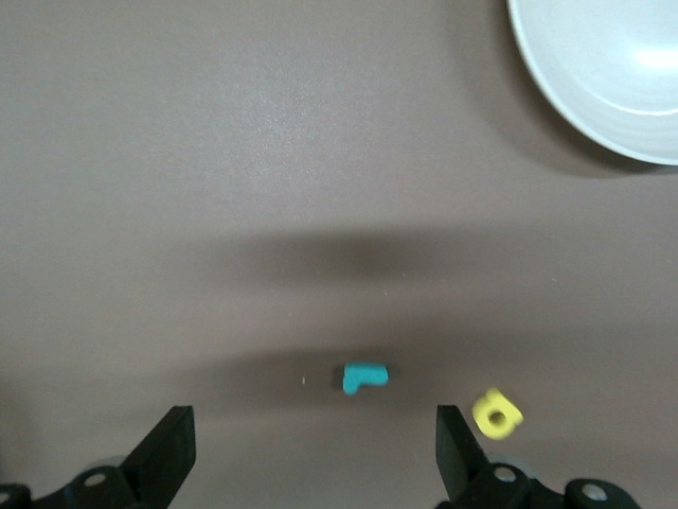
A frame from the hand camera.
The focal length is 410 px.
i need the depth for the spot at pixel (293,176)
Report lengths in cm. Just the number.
22.5
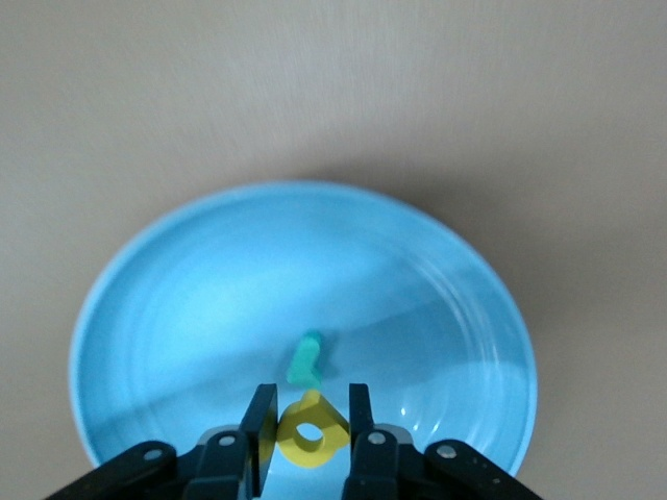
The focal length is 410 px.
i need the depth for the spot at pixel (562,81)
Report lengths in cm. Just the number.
15.8
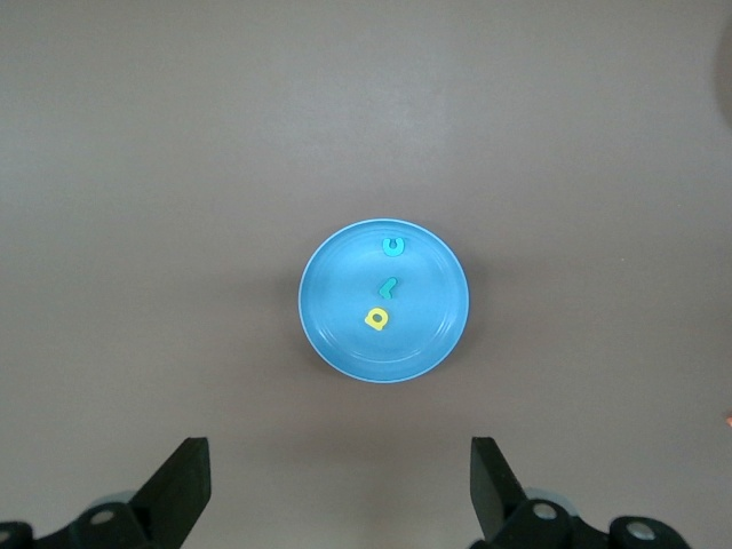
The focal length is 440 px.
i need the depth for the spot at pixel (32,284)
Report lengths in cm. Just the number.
54.6
